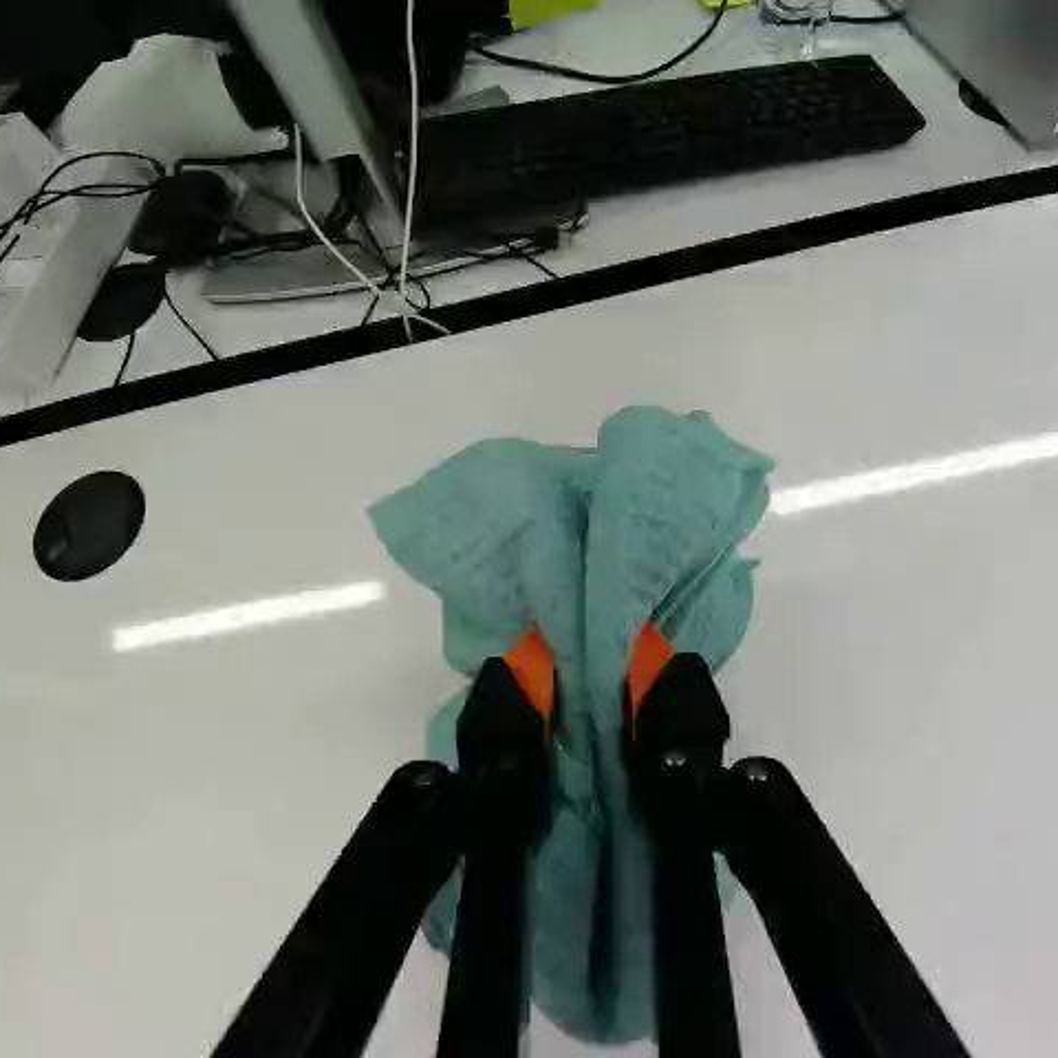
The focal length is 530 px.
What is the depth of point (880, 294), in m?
0.407
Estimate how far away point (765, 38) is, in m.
0.512
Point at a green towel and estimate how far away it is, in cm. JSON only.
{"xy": [583, 563], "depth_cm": 14.3}
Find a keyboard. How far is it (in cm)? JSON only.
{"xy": [514, 159], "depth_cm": 43.7}
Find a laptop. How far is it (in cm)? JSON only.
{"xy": [1034, 56], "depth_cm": 39.9}
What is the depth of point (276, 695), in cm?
33.8
